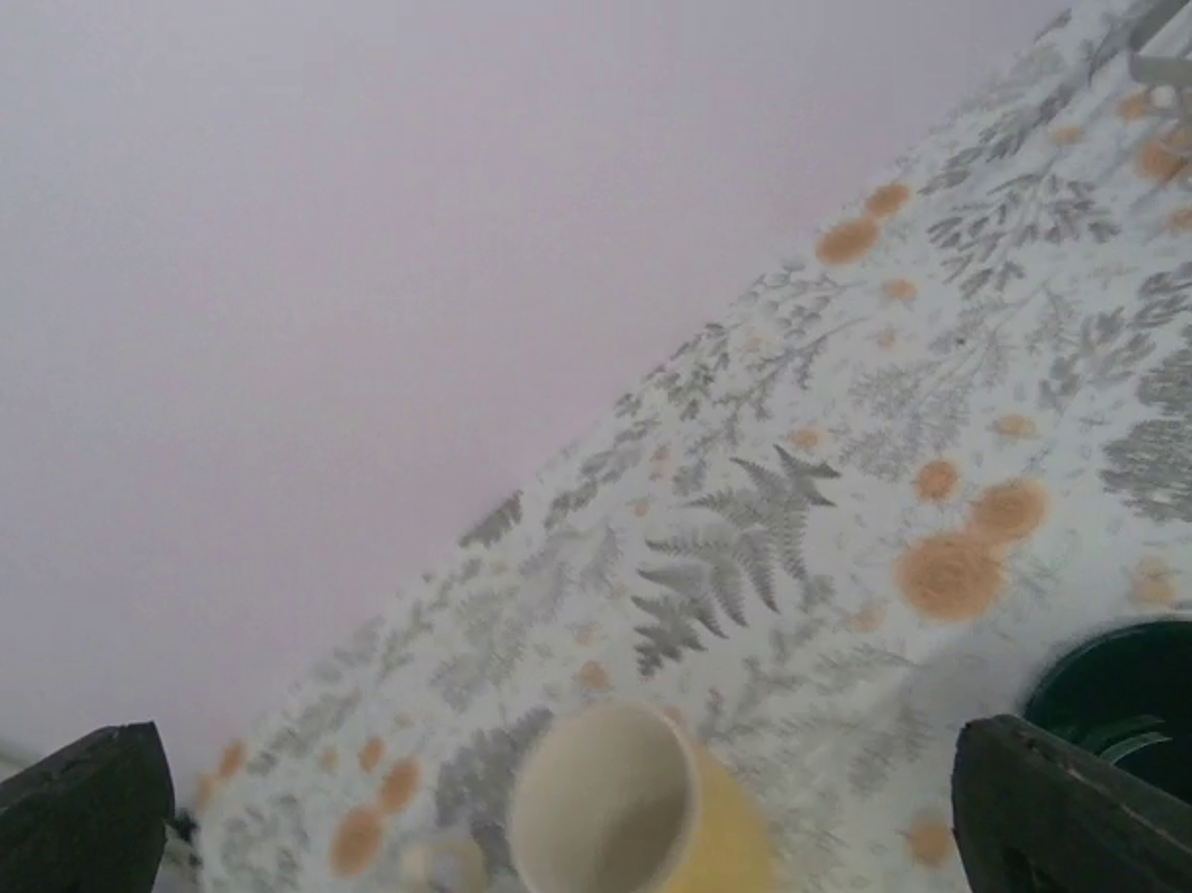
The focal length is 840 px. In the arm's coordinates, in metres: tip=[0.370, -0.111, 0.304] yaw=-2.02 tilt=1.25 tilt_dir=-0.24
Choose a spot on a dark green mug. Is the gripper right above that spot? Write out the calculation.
Dark green mug: pixel (1191, 699)
Where the gripper would land: below the picture
Offset right in the picture ≈ 0.090 m
Offset up in the picture ≈ 0.092 m
Picture right, in the arm's axes = (cos(yaw), sin(yaw)) = (cos(-2.02), sin(-2.02)) = (-0.434, -0.901)
Picture up, in the arm's axes = (-sin(yaw), cos(yaw)) = (0.901, -0.434)
Move = offset right × picture right + offset up × picture up = 0.090 × (-0.434, -0.901) + 0.092 × (0.901, -0.434) = (0.044, -0.121) m
Goal = tip + move = (0.370, -0.111) + (0.044, -0.121) = (0.414, -0.232) m
Length of the move = √(0.044² + (-0.121)²) = 0.129 m
Lined up (within 0.02 m)? 0.129 ≥ 0.02, so no
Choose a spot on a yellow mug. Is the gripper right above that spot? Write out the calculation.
Yellow mug: pixel (635, 826)
Where the gripper would land: below the picture
Offset right in the picture ≈ -0.109 m
Offset up in the picture ≈ 0.086 m
Picture right, in the arm's axes = (cos(yaw), sin(yaw)) = (cos(-2.02), sin(-2.02)) = (-0.434, -0.901)
Picture up, in the arm's axes = (-sin(yaw), cos(yaw)) = (0.901, -0.434)
Move = offset right × picture right + offset up × picture up = -0.109 × (-0.434, -0.901) + 0.086 × (0.901, -0.434) = (0.125, 0.061) m
Goal = tip + move = (0.370, -0.111) + (0.125, 0.061) = (0.495, -0.050) m
Length of the move = √(0.125² + 0.061²) = 0.139 m
Lined up (within 0.02 m)? 0.139 ≥ 0.02, so no
